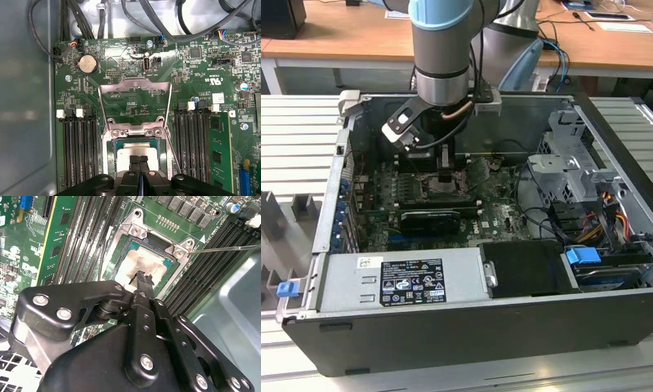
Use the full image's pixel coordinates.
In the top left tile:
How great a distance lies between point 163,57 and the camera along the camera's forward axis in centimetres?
18.5

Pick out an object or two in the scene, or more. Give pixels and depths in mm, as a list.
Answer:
- motherboard (195, 81): 182 mm
- coin battery (86, 64): 180 mm
- cpu cover (135, 86): 180 mm

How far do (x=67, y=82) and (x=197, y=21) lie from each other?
0.573 ft

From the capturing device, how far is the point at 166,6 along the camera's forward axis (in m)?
0.201

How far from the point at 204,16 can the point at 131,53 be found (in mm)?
105

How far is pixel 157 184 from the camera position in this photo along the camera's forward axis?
9.6 centimetres

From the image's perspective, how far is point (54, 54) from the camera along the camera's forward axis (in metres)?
0.178

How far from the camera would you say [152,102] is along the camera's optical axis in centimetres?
18.2

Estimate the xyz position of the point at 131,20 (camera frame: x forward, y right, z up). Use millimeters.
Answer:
(195, 2, 96)

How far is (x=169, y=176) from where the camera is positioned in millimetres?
176

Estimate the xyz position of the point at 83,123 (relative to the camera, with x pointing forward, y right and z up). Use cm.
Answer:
(17.8, -5.0, -2.6)

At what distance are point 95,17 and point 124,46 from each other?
61 mm

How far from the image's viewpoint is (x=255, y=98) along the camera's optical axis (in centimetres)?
18.0

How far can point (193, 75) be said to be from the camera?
0.183 meters

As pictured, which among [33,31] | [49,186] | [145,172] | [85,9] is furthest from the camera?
[85,9]

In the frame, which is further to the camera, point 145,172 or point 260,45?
point 260,45

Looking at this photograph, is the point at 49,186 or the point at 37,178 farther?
the point at 49,186

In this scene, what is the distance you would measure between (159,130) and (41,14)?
0.570 feet
